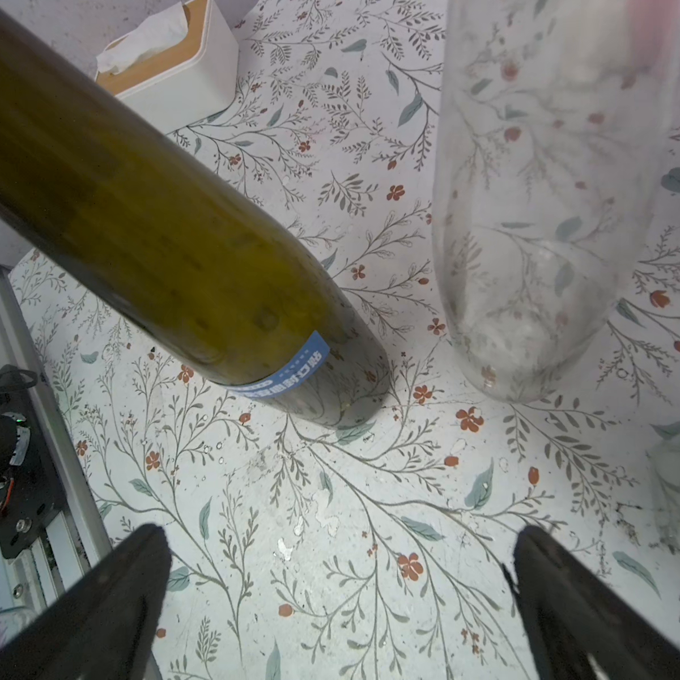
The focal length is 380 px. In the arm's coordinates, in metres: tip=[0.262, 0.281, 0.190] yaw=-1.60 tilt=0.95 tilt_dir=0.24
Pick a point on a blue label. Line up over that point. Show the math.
Blue label: pixel (290, 368)
Going straight down, the gripper lands at: (436, 534)
Offset right in the image: about -0.040 m
Offset up in the image: about 0.064 m
Image right, in the arm's axes = (cos(yaw), sin(yaw)) = (cos(-1.60), sin(-1.60)) = (-0.029, -1.000)
Image up, in the arm's axes = (-sin(yaw), cos(yaw)) = (1.000, -0.029)
Move = offset right * image right + offset up * image up = -0.040 * (-0.029, -1.000) + 0.064 * (1.000, -0.029) = (0.065, 0.038) m
New position = tip + move = (0.262, 0.281) + (0.065, 0.038) = (0.327, 0.319) m
Distance to move = sqrt(0.065^2 + 0.038^2) = 0.075 m
Already lined up (within 0.02 m)? 0.075 >= 0.02, so no
